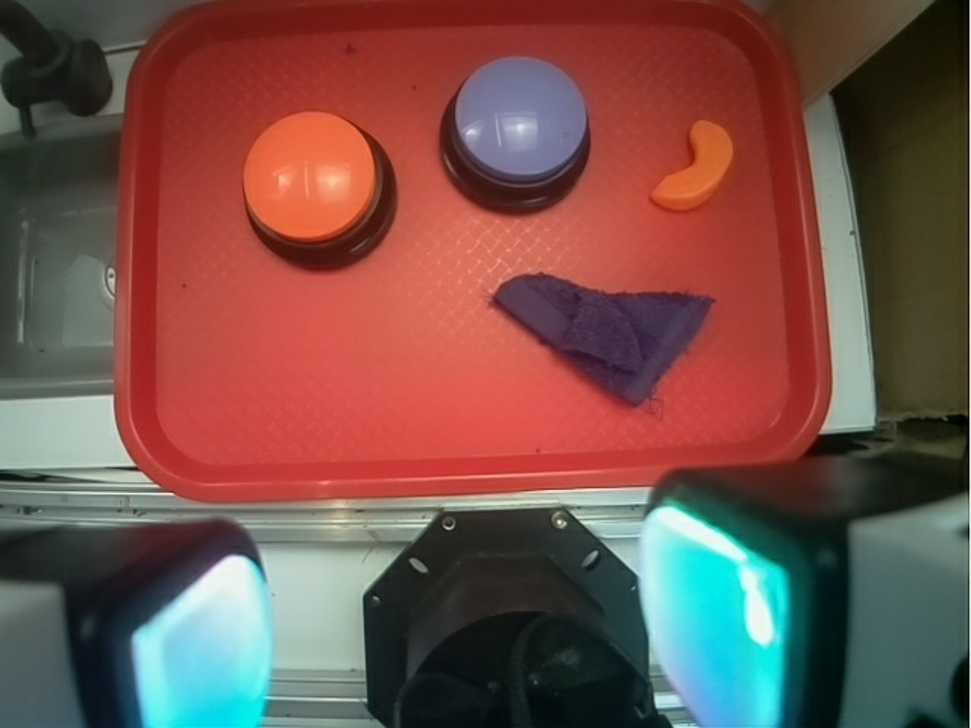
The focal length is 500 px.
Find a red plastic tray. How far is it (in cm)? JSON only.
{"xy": [380, 425], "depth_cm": 28.0}
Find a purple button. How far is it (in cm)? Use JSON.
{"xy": [516, 122], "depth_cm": 25.0}
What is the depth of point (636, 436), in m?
0.28
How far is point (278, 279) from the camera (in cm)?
28.2
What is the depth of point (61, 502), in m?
0.28
